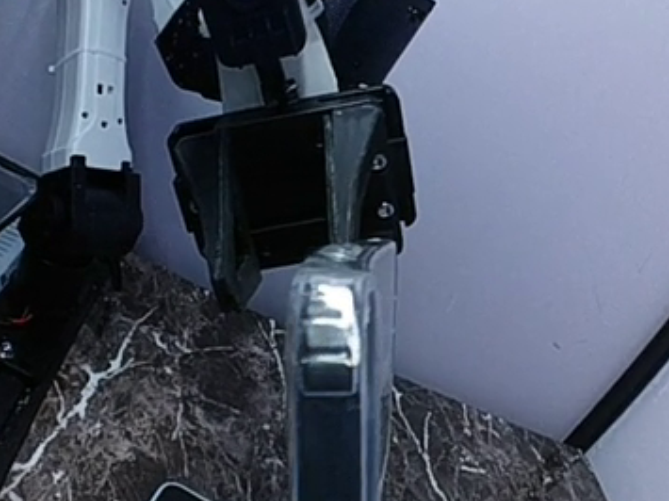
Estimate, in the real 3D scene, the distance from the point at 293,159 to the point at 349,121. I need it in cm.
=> Roughly 3.4 centimetres
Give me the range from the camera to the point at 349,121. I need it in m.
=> Roughly 0.242 metres
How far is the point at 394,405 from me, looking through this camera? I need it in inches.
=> Roughly 29.0 inches
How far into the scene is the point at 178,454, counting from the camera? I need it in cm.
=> Roughly 49.7 centimetres
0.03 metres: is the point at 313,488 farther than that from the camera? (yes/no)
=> Yes
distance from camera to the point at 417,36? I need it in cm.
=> Roughly 67.3 centimetres
